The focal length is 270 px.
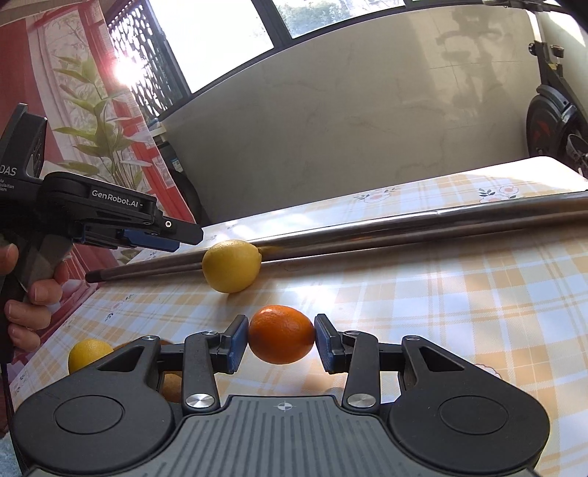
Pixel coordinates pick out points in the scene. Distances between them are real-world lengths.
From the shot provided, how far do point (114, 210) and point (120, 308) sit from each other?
0.310 metres

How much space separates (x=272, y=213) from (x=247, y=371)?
13.49 inches

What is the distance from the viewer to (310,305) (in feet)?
0.751

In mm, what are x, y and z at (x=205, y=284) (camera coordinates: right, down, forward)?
(-98, 36, 344)

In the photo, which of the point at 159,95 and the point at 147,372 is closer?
the point at 147,372

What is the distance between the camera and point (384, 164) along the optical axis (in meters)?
1.256

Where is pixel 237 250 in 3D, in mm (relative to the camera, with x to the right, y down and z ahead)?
(-44, -5, 275)

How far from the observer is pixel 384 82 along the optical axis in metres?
1.027

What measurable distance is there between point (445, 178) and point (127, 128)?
3.609 feet

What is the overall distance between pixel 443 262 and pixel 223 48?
1781 mm

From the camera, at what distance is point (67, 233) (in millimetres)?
148

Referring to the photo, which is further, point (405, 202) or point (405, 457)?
point (405, 202)

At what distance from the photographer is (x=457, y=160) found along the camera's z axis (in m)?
1.077

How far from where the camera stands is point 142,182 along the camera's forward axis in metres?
0.966

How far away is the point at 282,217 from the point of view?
0.450 metres

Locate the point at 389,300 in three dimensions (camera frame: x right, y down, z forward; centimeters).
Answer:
(8.1, 3.3, 19.4)

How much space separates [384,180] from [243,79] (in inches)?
36.99

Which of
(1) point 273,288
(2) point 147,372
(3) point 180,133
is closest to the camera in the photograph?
(2) point 147,372

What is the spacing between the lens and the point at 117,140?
86.7 centimetres

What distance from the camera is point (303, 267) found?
0.937 feet

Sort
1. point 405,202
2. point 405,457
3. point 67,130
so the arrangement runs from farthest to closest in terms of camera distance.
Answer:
point 67,130, point 405,202, point 405,457

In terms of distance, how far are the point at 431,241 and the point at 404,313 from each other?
0.089 metres

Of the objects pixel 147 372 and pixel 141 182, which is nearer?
pixel 147 372
